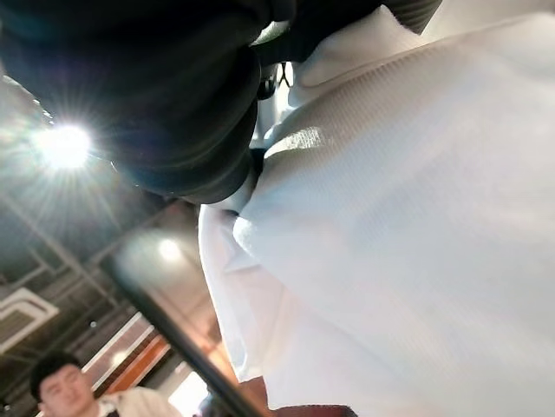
Subtracting the depth of the spot at (208, 62) from that of the spot at (149, 179) gives one inch.
The 3D distance between the spot at (465, 56) and the spot at (195, 125) comes to three inches.
The depth at the spot at (540, 56) is four inches.
From the viewpoint of this photo, the spot at (467, 72) is three inches away.
The spot at (465, 56) is at a depth of three inches.
The z-distance from the camera to the spot at (443, 83) is three inches.
distance from the spot at (443, 83) to the spot at (149, 179) is roughly four inches
From the viewpoint of this photo, the spot at (195, 125) is two inches away.
